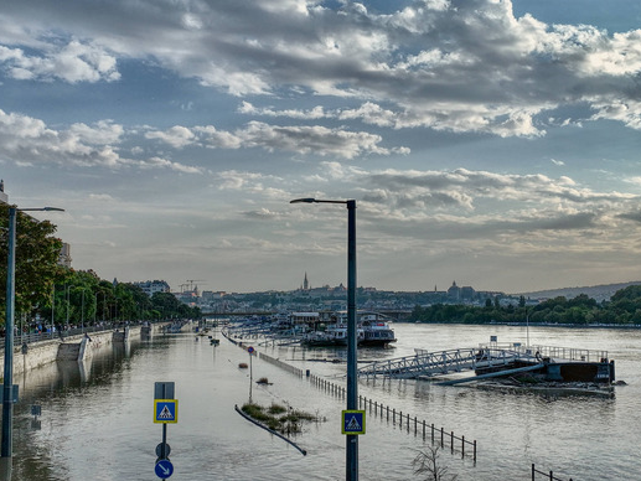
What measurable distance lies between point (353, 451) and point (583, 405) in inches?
1700

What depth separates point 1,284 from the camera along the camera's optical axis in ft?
249

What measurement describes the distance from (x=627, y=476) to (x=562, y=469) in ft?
8.94

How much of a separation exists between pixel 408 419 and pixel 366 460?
1601cm

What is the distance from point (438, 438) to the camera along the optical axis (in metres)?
40.6

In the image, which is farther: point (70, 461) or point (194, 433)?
point (194, 433)

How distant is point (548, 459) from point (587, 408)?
2531 cm

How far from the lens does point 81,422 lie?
4218 cm

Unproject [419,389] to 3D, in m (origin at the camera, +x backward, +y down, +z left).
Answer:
(-72.15, 14.54, -9.58)

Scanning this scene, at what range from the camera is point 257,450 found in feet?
109

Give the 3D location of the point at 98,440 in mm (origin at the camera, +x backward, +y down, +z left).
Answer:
(-35537, 9676, 10693)

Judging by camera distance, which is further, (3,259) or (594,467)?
(3,259)

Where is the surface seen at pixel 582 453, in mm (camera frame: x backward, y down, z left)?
(-38114, 10939, -13399)

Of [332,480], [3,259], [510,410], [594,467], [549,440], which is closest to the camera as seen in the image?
[332,480]

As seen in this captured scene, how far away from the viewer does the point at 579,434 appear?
44.9 meters

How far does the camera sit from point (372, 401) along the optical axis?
59.9m

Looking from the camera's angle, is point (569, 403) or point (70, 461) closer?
point (70, 461)

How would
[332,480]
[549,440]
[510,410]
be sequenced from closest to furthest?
[332,480]
[549,440]
[510,410]

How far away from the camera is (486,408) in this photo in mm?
57975

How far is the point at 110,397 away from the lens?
181ft

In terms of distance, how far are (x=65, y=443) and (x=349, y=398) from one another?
59.5ft

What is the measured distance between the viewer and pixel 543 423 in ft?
164

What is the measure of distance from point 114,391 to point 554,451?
35781mm
